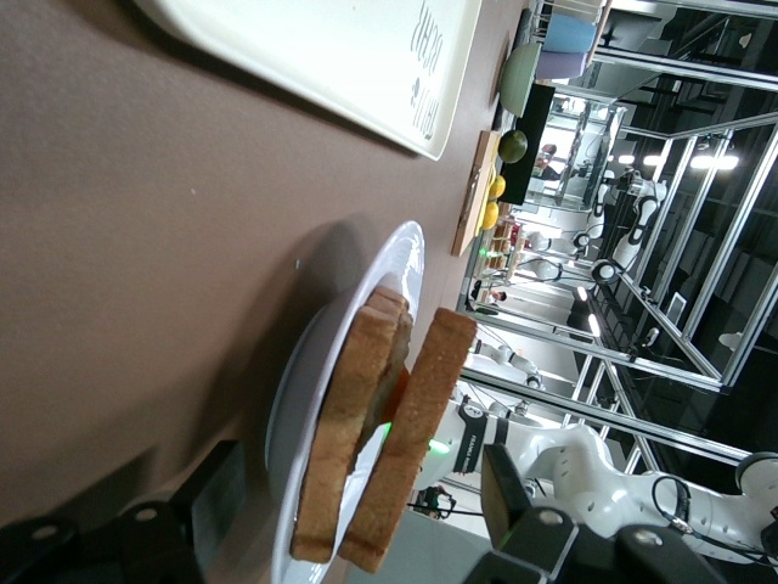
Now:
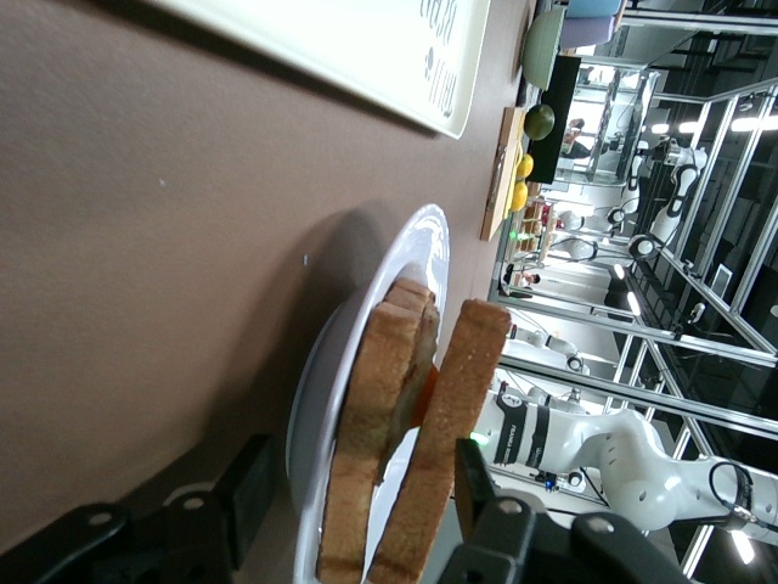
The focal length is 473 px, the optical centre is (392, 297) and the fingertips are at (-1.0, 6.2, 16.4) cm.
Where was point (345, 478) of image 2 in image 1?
[323, 461]
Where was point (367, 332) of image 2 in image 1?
[351, 331]
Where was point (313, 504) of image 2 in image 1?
[291, 488]
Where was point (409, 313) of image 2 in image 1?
[388, 316]
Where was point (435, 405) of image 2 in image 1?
[407, 399]
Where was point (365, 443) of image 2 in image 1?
[343, 430]
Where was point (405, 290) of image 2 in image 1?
[383, 297]
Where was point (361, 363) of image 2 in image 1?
[344, 358]
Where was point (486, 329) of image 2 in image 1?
[455, 334]
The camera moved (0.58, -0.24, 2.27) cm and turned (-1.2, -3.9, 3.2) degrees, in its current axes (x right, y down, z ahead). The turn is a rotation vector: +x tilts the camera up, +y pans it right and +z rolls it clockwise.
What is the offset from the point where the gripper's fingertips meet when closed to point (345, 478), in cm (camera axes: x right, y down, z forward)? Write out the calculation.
Match in image 1: (323, 461)
Lens distortion: small
With the camera's turn undone = (323, 461) rotated by (1.2, 3.9, -3.2) degrees = (365, 452)
Disparity in y = 452 - 478 = -26 px
Pixels from centre = 452 - 297 = 155 px
Depth = (focal length × move down - pixels from centre × move ahead) / disparity = (473 × (-0.24) - 155 × 2.27) / (-26) = (-113.52 - 351.85) / (-26) = -465.37 / (-26) = 17.9 cm
Right of the camera = (x - centre x) × depth / focal length = (345 - 392) × 17.9 / 473 = -1.8 cm
Down from the camera = (y - centre y) × depth / focal length = (478 - 297) × 17.9 / 473 = 6.8 cm
From the fingertips = (right, down, depth) - fingertips = (-1.8, 6.8, 17.9) - (-1.0, 6.2, 16.4) = (-0.8, 0.6, 1.5) cm
Is that point where the fingertips would close? maybe
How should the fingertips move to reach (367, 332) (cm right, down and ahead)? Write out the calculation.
Match in image 1: (351, 331)
Lens distortion: small
With the camera's turn undone = (351, 331) rotated by (1.2, 3.9, -3.2) degrees = (385, 322)
Disparity in x = 385 - 367 = 18 px
Pixels from centre = 385 - 392 = -7 px
Depth = (focal length × move right - pixels from centre × move ahead) / disparity = (473 × 0.58 - (-7) × 2.27) / 18 = (274.34 - (-15.89)) / 18 = 290.23 / 18 = 16.1 cm
Right of the camera = (x - centre x) × depth / focal length = (367 - 392) × 16.1 / 473 = -0.9 cm
Down from the camera = (y - centre y) × depth / focal length = (332 - 297) × 16.1 / 473 = 1.2 cm
From the fingertips = (right, down, depth) - fingertips = (-0.9, 1.2, 16.1) - (-1.0, 6.2, 16.4) = (0.1, -5.0, -0.3) cm
Is that point where the fingertips would close? no
